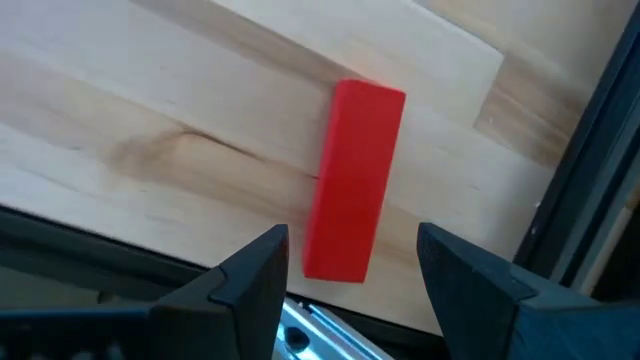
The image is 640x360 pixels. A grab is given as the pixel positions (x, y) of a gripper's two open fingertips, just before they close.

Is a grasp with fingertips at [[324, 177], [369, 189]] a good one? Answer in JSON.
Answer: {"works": false, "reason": "too_narrow"}

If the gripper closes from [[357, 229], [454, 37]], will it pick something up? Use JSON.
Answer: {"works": false, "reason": "finger_hits_object"}

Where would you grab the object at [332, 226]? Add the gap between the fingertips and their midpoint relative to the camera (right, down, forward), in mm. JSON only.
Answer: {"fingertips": [[289, 173], [400, 192]], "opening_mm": 49, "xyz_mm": [9, 1, 136]}

